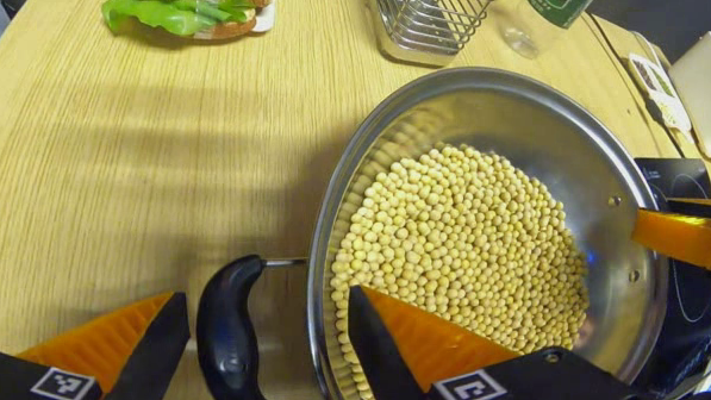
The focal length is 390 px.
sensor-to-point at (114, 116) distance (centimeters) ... 20.7
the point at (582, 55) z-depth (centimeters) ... 43.9
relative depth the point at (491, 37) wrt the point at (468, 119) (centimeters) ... 12.8
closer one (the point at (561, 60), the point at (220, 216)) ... point at (220, 216)
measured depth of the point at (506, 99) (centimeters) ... 23.5
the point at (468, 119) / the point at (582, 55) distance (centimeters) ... 35.4
